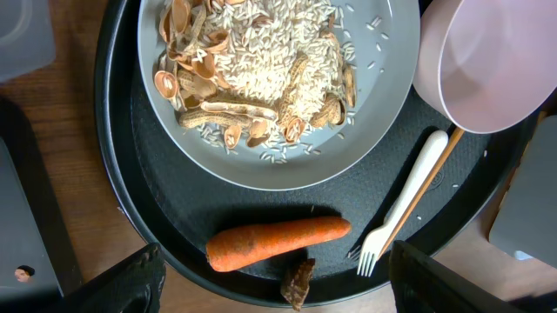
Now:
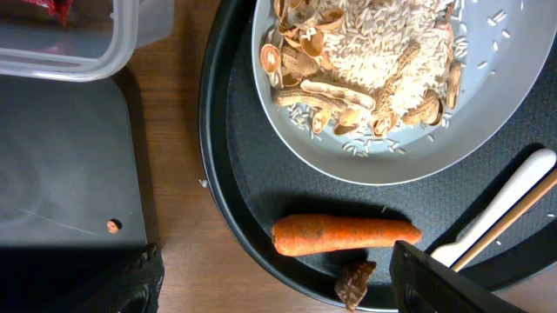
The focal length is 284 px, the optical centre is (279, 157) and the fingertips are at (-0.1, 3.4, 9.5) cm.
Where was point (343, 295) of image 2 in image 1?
[288, 296]
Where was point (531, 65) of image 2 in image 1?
[408, 62]
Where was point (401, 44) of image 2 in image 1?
[290, 57]
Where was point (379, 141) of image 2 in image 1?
[293, 146]
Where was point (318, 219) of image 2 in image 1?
[249, 230]
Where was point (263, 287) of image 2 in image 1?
[207, 303]
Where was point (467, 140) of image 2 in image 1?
[373, 132]
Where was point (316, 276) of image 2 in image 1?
[261, 283]
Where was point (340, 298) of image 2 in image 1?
[287, 300]
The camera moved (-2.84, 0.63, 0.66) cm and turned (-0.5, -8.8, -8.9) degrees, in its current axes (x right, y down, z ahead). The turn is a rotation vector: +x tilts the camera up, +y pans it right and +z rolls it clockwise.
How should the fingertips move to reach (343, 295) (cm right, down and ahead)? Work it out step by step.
Same point in image 1: (288, 296)
Lens distortion: small
Corrected for the turn = (288, 296) rotated by (0.5, 8.8, 8.9) degrees = (310, 298)
Shift in x = 310 - 343 = -33 px
Pixels from centre = 310 - 279 = 31 px
Depth = (focal length * move right - pixels from centre * move ahead) / shift = (284 * (-2.84) - 31 * 0.66) / (-33) = (-806.56 - 20.46) / (-33) = -827.02 / (-33) = 25.1 cm
Right of the camera = (x - centre x) * depth / focal length = (343 - 279) * 25.1 / 284 = 5.7 cm
Down from the camera = (y - centre y) * depth / focal length = (295 - 157) * 25.1 / 284 = 12.2 cm
Offset = (right, down, depth) - fingertips = (5.7, 12.2, 25.1) - (-0.1, 3.4, 9.5) = (5.8, 8.8, 15.6) cm
Between the fingers? no
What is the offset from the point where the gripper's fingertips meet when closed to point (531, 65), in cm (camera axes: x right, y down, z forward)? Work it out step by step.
Same point in image 1: (408, 62)
Lens distortion: small
Corrected for the turn = (408, 62) rotated by (0.5, 8.8, 8.9) degrees = (481, 77)
Shift in x = 481 - 531 = -50 px
Pixels from centre = 481 - 279 = 202 px
Depth = (focal length * move right - pixels from centre * move ahead) / shift = (284 * (-2.84) - 202 * 0.66) / (-50) = (-806.56 - 133.32) / (-50) = -939.88 / (-50) = 18.8 cm
Right of the camera ≈ 16.9 cm
Down from the camera ≈ -6.2 cm
Offset = (right, down, depth) - fingertips = (16.9, -6.2, 18.8) - (-0.1, 3.4, 9.5) = (17.0, -9.6, 9.3) cm
Between the fingers? no
